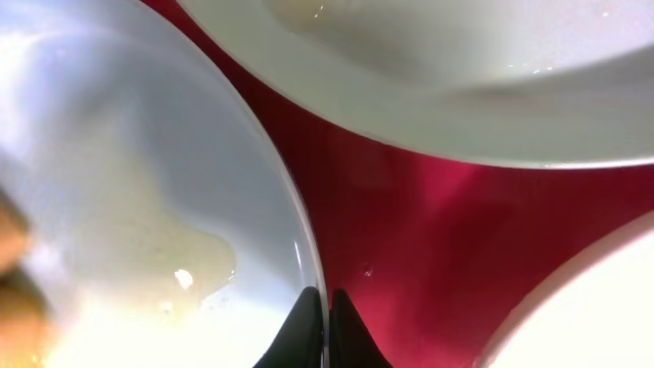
- Please report the distance between the lens and point 367,313. Use cm. Just the number.
= 10.2
- Please report the distance between the lens and point 435,255. Use cm. Just the number.
= 9.3
- Please report the distance between the lens and point 375,309. Use cm. Just the number.
= 10.1
- Please report the distance between the lens and point 76,74. Use cm. Just the number.
= 10.6
- Please report the distance between the lens and point 52,170. Use cm. Just the number.
= 11.7
